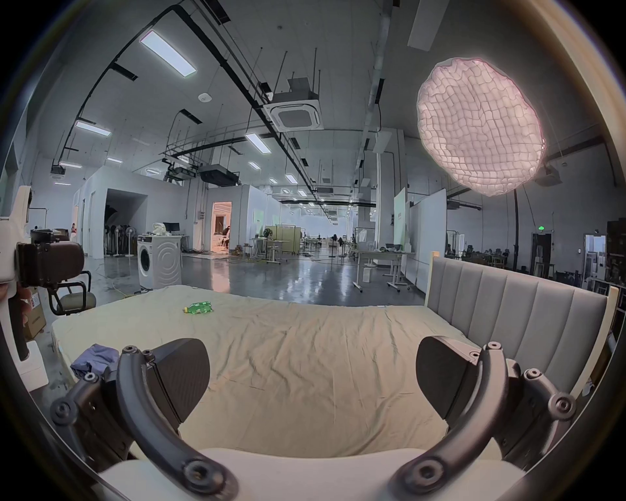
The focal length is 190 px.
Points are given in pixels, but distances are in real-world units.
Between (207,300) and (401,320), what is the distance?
3.966ft

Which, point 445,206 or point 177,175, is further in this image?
point 177,175

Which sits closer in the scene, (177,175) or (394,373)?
(394,373)

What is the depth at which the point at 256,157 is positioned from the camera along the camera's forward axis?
23.211ft

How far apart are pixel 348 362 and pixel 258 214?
741.7 cm

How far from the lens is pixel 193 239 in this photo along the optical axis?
661.0 cm

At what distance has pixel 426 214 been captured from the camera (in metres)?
3.052

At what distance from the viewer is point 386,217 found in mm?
5778

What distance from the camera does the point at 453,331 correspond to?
69.9 cm

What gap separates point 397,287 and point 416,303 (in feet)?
2.756

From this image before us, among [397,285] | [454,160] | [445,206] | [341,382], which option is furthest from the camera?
[397,285]

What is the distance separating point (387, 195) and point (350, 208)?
1.801m

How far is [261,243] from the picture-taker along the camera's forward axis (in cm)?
673.4

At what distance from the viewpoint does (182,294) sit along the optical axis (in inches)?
43.57

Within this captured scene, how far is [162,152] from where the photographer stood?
484.1cm

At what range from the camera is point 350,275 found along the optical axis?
184.86 inches

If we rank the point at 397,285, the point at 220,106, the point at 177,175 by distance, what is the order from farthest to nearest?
the point at 177,175 → the point at 220,106 → the point at 397,285

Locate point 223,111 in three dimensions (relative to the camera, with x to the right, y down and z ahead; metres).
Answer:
(-2.970, -4.602, 4.491)

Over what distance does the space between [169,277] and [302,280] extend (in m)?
2.663

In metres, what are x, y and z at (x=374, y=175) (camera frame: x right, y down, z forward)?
(2.461, -3.031, 6.810)

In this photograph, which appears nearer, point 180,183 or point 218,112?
point 218,112

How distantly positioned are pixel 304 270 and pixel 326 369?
14.905 feet

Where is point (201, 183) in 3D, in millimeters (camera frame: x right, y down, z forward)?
(-4837, -2907, 6790)
